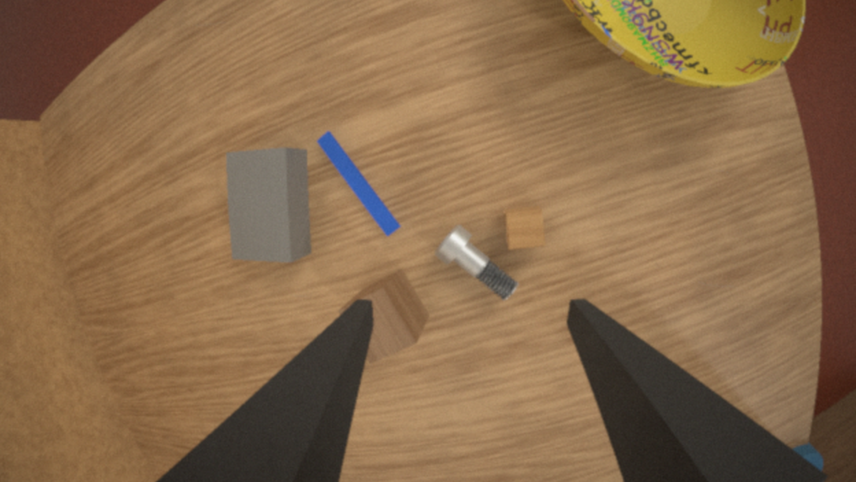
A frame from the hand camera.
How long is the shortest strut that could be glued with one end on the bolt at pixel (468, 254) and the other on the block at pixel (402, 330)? approximately 1in
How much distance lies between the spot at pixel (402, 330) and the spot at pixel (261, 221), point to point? approximately 5in
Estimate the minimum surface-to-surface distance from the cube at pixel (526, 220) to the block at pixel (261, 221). approximately 5in
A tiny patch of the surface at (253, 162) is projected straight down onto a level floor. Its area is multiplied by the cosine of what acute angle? approximately 0 degrees
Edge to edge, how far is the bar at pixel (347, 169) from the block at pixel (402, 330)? approximately 1in
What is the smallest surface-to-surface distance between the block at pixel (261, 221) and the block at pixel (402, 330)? approximately 2in
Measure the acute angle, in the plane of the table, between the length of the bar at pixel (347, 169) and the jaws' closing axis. approximately 52 degrees
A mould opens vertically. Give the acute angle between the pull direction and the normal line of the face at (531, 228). approximately 0 degrees
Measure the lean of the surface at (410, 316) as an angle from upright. approximately 0 degrees
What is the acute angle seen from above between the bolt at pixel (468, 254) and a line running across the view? approximately 38 degrees
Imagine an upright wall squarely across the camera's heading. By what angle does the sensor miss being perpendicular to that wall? approximately 14 degrees
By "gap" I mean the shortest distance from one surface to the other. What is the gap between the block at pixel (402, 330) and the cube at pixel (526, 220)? approximately 3in
